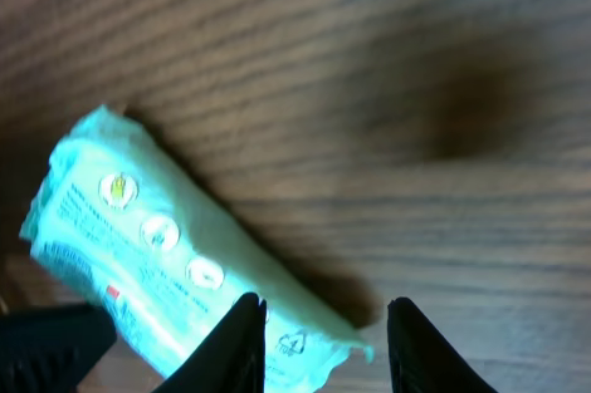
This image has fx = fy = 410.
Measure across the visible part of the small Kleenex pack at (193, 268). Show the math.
Real size ≈ 6.1 cm
Endpoints: (126, 339), (237, 224)
Apparent size = √((237 − 126)² + (339 − 224)²) = 160 px
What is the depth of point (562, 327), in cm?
13.1
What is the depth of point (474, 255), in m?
0.132
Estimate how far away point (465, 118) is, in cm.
12.1
